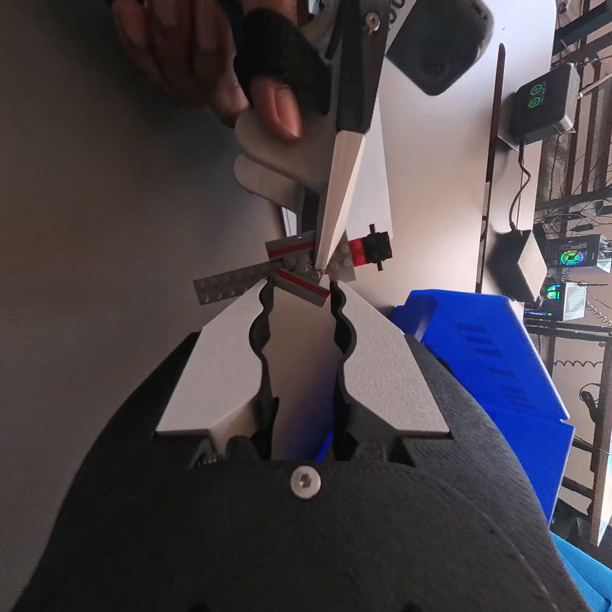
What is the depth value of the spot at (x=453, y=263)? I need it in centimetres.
33.8
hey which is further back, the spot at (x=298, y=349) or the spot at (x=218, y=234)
spot at (x=298, y=349)
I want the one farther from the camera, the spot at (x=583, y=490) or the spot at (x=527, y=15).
spot at (x=583, y=490)
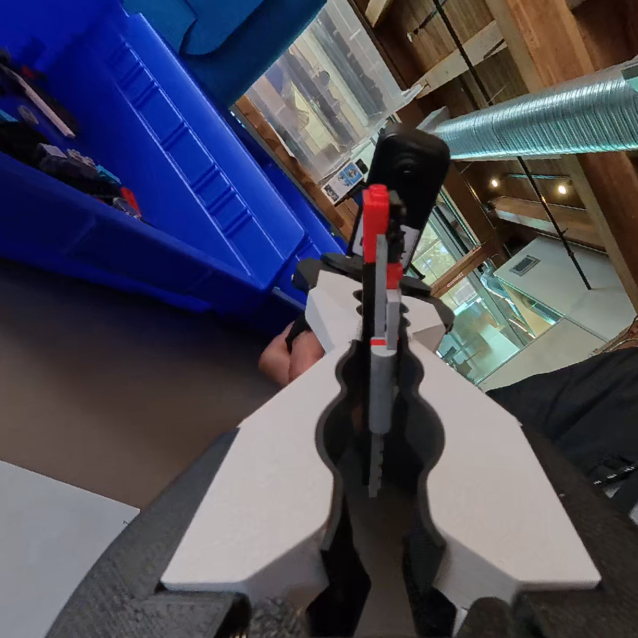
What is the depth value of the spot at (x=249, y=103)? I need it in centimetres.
157.5
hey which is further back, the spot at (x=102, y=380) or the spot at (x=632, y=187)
spot at (x=632, y=187)
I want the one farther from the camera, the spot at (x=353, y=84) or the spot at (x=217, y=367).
spot at (x=353, y=84)
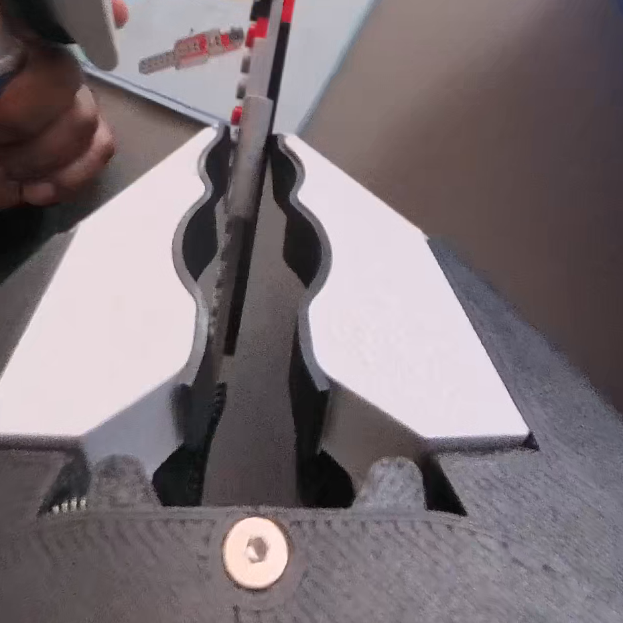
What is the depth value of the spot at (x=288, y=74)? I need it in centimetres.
20.2
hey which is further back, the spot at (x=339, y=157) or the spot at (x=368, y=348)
spot at (x=339, y=157)
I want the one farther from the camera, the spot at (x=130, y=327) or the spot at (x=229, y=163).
spot at (x=229, y=163)
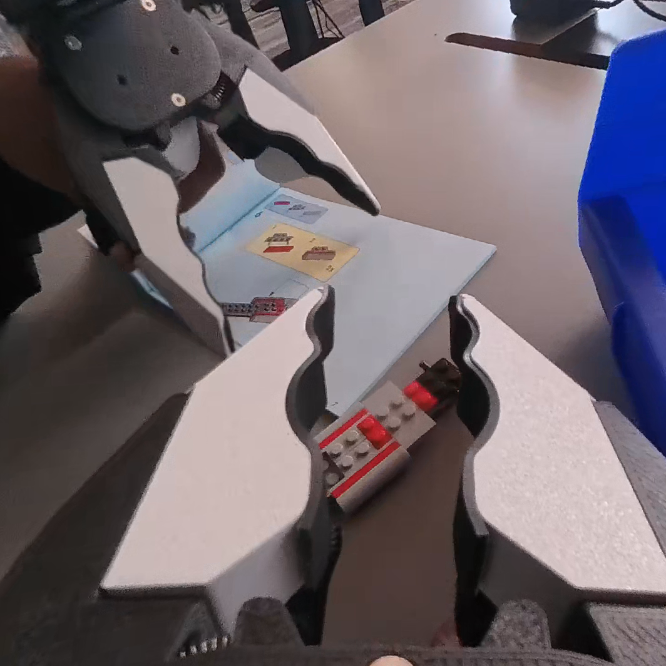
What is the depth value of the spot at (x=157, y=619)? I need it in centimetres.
6.2
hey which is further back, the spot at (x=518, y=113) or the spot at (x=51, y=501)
spot at (x=518, y=113)
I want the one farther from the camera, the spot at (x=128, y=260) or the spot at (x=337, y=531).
spot at (x=128, y=260)
